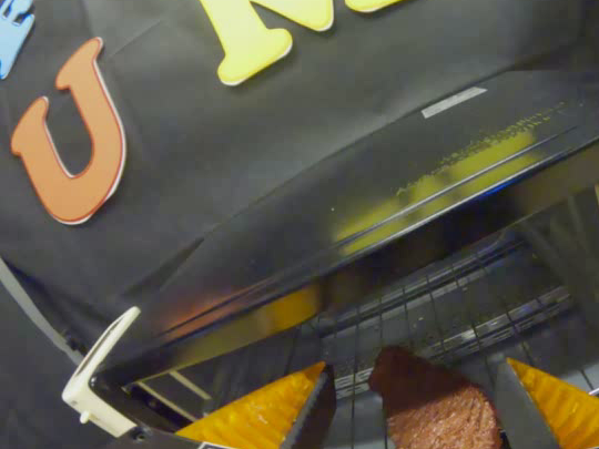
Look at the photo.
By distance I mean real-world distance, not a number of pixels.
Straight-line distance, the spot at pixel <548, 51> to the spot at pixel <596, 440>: 49 centimetres.
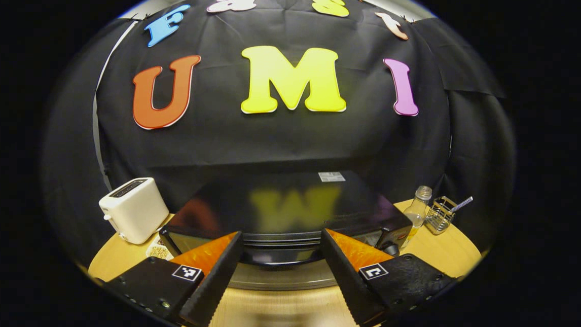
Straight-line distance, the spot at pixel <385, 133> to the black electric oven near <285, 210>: 50 centimetres.
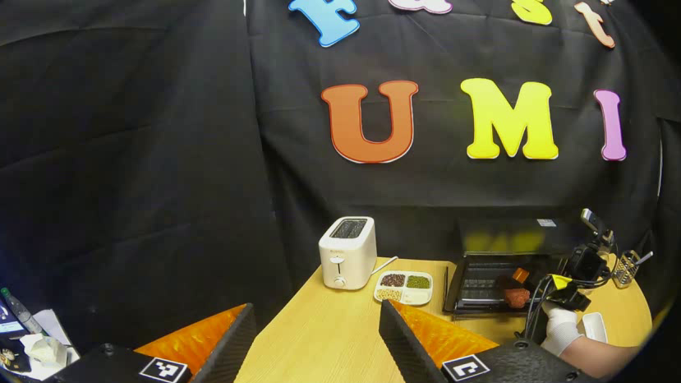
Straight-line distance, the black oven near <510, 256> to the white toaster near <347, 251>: 36 centimetres.
